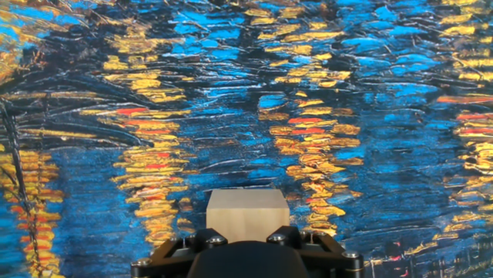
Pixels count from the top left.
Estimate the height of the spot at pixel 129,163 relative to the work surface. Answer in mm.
0

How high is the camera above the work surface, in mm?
295

